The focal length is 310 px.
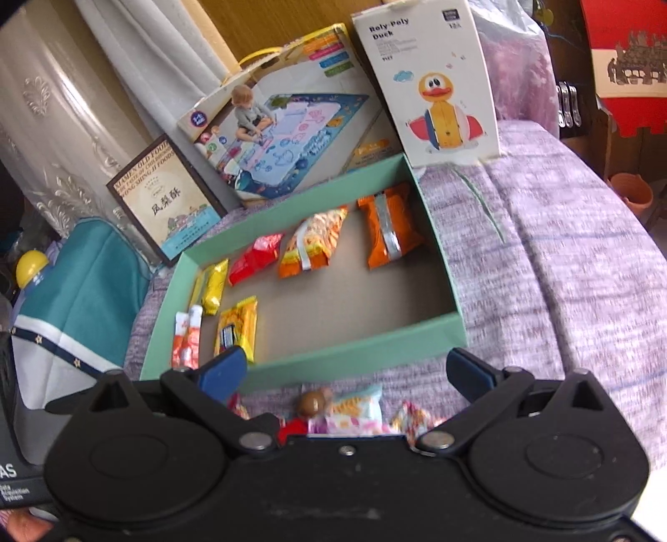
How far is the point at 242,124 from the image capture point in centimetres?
43.2

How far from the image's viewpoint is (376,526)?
0.117ft

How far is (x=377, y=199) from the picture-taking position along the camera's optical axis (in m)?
0.378

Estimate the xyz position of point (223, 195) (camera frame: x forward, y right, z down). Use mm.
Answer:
(566, -241, -158)

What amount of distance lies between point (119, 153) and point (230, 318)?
0.463 m

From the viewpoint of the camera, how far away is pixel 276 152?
475 millimetres

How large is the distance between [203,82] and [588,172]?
60.6 cm

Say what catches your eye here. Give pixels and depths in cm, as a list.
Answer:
- green tray (354, 358): 24.1 cm
- framed box (166, 200): 52.2 cm
- red packet (255, 259): 40.0 cm
- red-and-white packet (191, 336): 37.2 cm
- drawing-mat box (288, 121): 43.3 cm
- orange-patterned packet (313, 244): 33.8 cm

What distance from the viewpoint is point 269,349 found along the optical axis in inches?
13.05

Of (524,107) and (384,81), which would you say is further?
(524,107)

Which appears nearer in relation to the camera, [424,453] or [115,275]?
[424,453]

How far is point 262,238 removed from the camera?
0.420 meters

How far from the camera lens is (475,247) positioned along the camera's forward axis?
0.299m

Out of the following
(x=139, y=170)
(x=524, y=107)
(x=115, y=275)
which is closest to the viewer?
(x=524, y=107)

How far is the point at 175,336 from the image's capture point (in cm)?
38.6

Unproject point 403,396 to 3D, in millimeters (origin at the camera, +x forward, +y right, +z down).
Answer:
(243, 49, 102)

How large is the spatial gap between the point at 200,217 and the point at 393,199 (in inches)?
15.74

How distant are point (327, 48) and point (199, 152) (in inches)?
11.65
